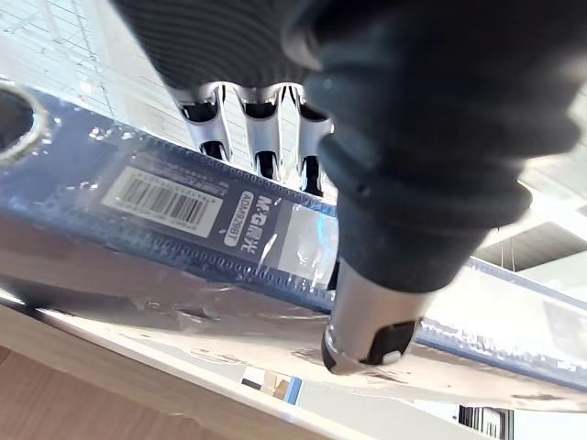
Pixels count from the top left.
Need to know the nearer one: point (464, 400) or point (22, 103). point (22, 103)
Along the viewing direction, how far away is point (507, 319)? 12.6 cm
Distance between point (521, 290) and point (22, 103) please 21.5 cm
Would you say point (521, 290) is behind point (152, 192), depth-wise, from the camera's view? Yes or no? yes
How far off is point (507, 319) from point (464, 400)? 8.0 cm
